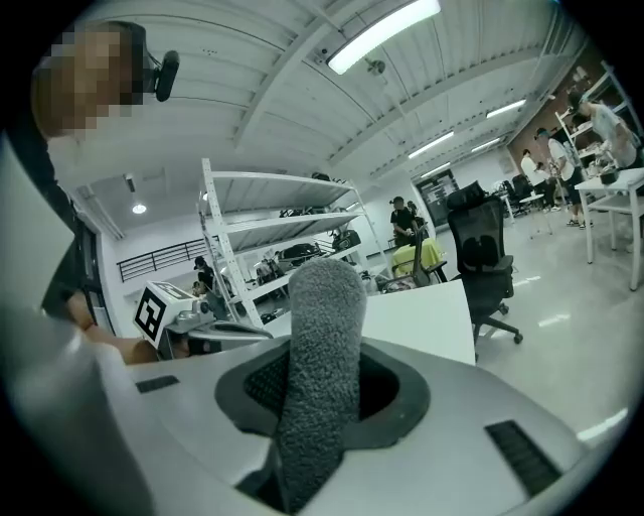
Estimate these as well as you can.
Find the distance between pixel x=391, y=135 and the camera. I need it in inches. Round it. 103 inches
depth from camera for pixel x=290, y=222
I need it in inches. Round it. 46 inches
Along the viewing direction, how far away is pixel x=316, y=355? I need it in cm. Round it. 6 centimeters
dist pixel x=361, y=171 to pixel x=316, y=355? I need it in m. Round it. 4.77 meters
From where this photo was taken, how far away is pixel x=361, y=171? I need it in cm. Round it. 396 centimeters
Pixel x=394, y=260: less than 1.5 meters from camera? no
